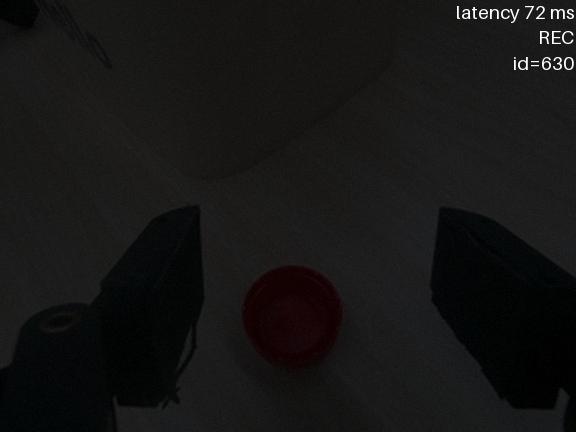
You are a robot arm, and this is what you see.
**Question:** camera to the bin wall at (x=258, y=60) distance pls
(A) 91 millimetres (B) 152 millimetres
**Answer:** (B)

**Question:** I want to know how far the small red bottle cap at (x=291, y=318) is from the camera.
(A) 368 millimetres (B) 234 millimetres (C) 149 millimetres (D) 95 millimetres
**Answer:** (C)

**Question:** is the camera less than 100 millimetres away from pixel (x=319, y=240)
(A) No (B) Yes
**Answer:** (A)

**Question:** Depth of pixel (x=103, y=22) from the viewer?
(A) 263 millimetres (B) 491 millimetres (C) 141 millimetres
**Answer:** (C)

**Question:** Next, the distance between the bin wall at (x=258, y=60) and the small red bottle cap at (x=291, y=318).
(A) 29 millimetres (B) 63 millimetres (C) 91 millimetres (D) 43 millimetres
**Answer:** (C)

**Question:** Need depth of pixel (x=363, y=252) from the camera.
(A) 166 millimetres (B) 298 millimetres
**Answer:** (A)

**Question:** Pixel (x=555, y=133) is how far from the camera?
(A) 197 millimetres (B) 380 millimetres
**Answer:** (A)

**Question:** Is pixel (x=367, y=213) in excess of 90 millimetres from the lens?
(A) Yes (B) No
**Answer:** (A)

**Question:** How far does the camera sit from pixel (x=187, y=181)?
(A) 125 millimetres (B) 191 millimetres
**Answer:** (B)

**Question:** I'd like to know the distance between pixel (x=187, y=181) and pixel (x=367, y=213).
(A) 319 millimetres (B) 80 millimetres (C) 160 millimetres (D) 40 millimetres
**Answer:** (B)

